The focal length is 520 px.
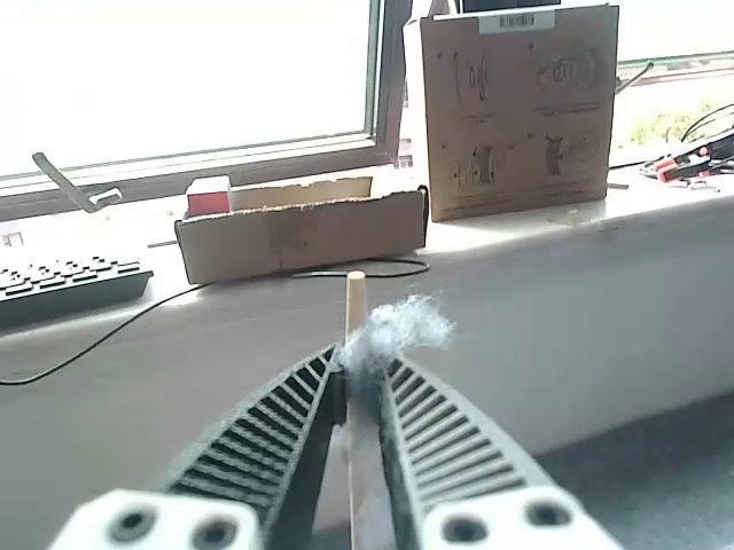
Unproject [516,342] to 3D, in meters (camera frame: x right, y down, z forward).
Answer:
(0.141, 0.063, 0.489)

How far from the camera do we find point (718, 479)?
490 mm

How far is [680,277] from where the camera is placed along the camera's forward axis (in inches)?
20.68

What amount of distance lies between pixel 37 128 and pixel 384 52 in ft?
1.429

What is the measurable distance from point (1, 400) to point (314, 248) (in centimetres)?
23.9

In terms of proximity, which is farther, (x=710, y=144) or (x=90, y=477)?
(x=710, y=144)

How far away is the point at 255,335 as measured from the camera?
39.1 cm

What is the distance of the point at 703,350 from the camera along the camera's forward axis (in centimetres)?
58.0

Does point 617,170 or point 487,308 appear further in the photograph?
point 617,170

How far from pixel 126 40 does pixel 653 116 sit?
931 millimetres

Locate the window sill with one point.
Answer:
(539, 219)

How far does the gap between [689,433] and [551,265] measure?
271 millimetres

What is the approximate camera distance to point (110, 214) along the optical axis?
66.2cm

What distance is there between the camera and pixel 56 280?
35.5 cm

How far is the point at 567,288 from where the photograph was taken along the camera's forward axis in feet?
1.579

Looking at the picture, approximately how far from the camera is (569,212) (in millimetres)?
471

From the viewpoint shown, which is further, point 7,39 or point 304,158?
point 304,158

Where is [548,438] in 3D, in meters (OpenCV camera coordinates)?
(0.193, 0.174, 0.553)
